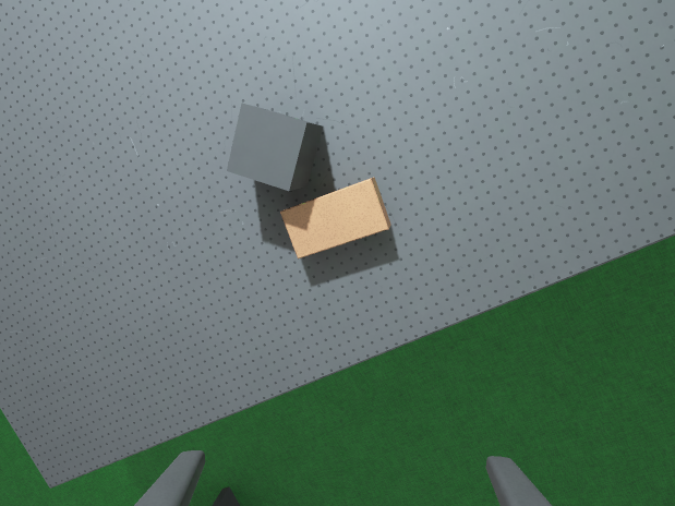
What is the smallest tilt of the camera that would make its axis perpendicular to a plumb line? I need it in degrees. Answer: 73 degrees
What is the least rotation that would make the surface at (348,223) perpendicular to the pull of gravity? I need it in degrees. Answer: 0 degrees
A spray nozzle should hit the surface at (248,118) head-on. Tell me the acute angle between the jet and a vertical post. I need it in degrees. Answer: 0 degrees
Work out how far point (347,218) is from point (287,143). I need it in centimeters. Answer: 6.9 centimetres
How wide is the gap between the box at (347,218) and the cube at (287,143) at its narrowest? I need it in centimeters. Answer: 1.1 centimetres
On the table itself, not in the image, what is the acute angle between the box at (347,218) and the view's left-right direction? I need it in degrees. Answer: 20 degrees
